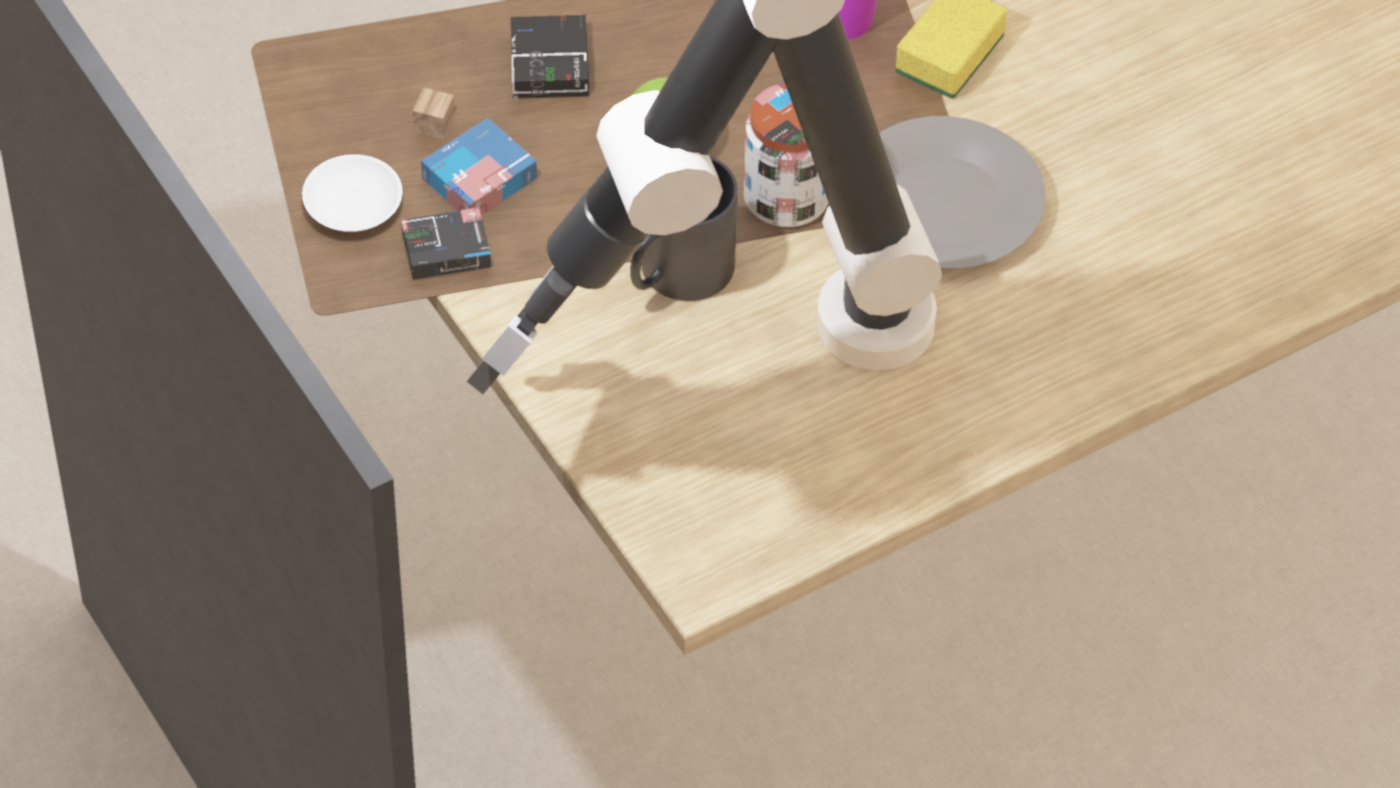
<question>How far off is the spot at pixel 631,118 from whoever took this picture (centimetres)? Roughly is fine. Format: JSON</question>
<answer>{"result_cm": 348}</answer>
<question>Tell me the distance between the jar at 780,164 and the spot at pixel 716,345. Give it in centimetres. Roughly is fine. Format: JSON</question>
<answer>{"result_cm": 18}</answer>
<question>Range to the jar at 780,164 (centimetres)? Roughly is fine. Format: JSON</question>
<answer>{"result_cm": 382}</answer>
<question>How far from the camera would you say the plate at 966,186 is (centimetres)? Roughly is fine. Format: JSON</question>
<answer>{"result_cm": 393}</answer>
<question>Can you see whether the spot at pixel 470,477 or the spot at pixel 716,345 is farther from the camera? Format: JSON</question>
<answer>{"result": "spot at pixel 470,477"}</answer>
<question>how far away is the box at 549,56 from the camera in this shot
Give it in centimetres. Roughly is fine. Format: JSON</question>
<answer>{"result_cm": 399}</answer>
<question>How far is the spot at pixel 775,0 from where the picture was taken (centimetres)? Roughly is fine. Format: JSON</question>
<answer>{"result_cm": 336}</answer>
